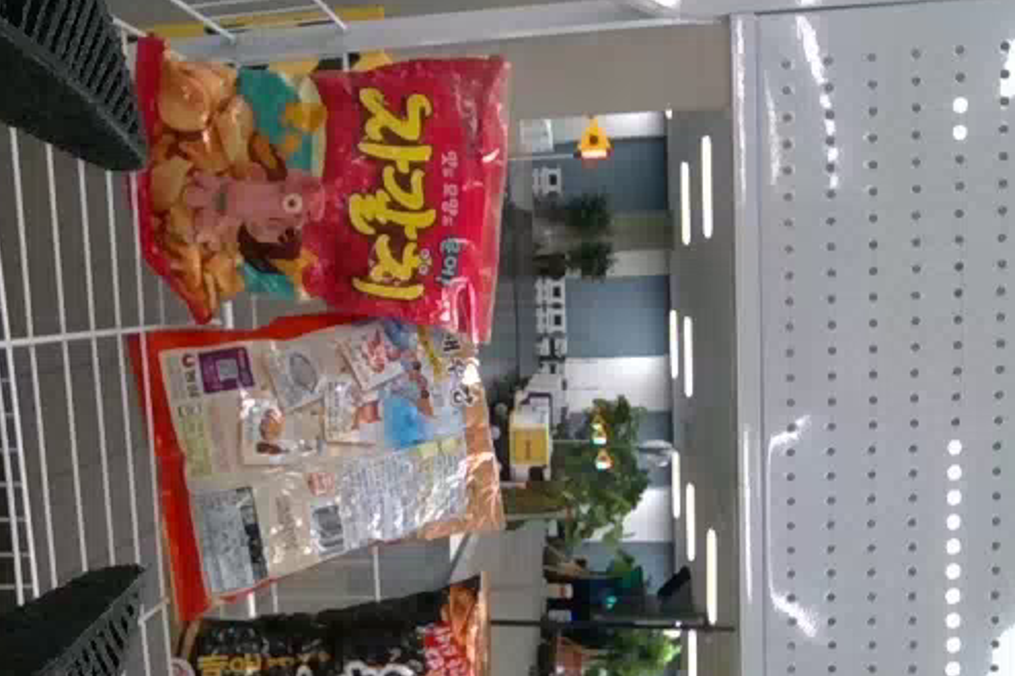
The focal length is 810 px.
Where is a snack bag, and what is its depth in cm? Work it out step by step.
Pixel: (346, 190)
Endpoints: (140, 179), (501, 201)
Size in pixels = √((501 − 140)² + (201 − 179)²) = 362 px
True size ≈ 21.2 cm
Depth = focal length × true size ÷ size in pixels = 810 × 21.2 ÷ 362 = 47.4 cm
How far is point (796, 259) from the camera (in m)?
0.500
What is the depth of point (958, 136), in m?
0.481
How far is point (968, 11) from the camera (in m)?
0.473
